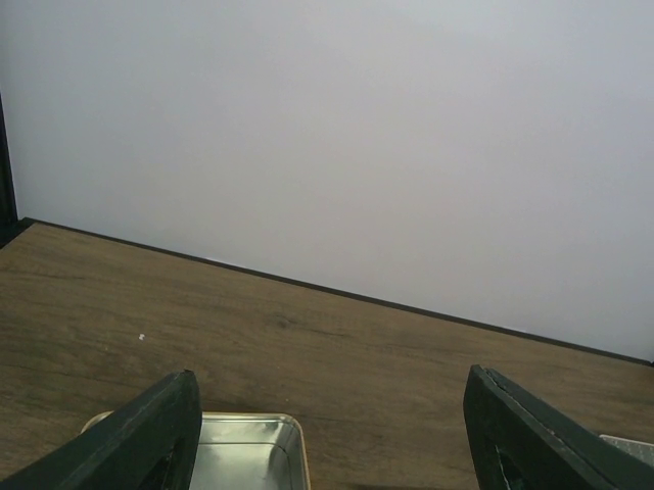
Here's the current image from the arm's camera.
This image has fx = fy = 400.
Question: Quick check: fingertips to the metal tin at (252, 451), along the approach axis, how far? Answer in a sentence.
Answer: The forward distance from the fingertips along the tool axis to the metal tin at (252, 451) is 7.9 inches.

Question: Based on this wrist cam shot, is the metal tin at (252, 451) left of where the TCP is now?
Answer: yes

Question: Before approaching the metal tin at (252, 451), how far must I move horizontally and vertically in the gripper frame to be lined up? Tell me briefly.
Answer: It's 3.1 inches to the left and 10.9 inches down.

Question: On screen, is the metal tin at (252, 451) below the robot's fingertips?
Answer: Yes.

